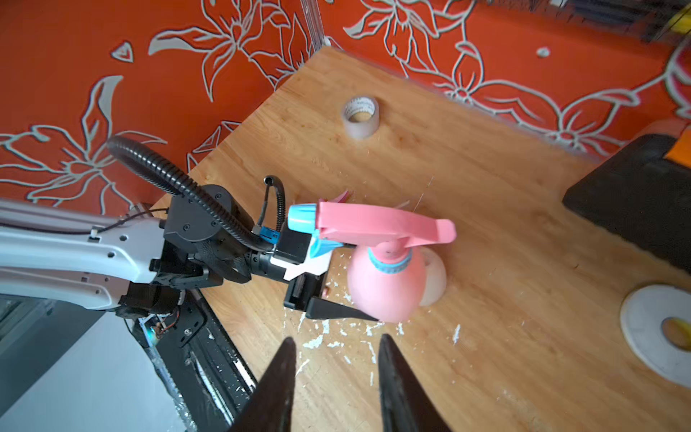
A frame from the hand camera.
**If the gripper was sweeping leftward in the camera view to line up with the pale bottle at x=438, y=278 and stopped now, which describes its error, overshot or stopped short?
[a] stopped short
[b] overshot**
b

**If the gripper traveled in a straight line from the camera to each object, which trip would be longer, the pale bottle at x=438, y=278 or the pink-and-blue nozzle?
[a] the pink-and-blue nozzle
[b] the pale bottle**
b

**If this were one lens of a stereo pair, which would show the smaller disparity between left and right images: the pink-and-blue nozzle or the pale bottle at x=438, y=278?
[a] the pink-and-blue nozzle
[b] the pale bottle**
b

